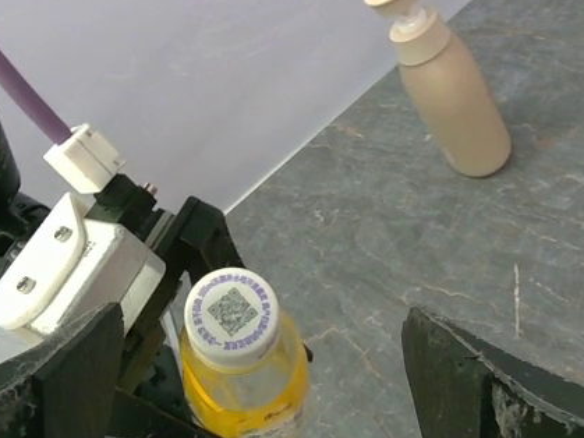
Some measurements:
[request] I'm trying to figure out which is closer to the gripper's fingertips, the beige pump-top soap bottle at (446, 88) or the white cap at (233, 313). Which is it?
[reply] white cap
[request] left or right: which way does the beige pump-top soap bottle at (446, 88) go to reach the juice bottle at (246, 364)?
[reply] left
[request] Against the juice bottle at (246, 364), is the beige pump-top soap bottle at (446, 88) down or up in the picture?
[reply] up
[request] to bring the juice bottle at (246, 364) to the beige pump-top soap bottle at (446, 88), closer to camera or farther from camera?
[reply] farther
